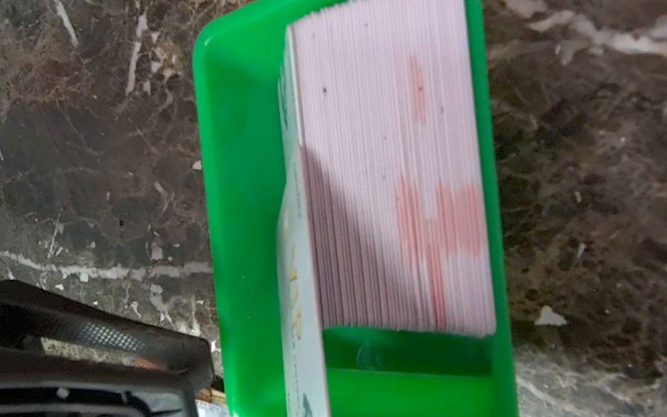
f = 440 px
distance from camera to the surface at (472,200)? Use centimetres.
10.7cm

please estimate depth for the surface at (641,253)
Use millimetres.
125mm

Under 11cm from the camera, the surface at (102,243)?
No

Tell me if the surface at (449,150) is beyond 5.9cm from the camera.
Yes

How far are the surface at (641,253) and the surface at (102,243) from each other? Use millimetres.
254mm

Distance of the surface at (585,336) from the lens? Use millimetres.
131mm

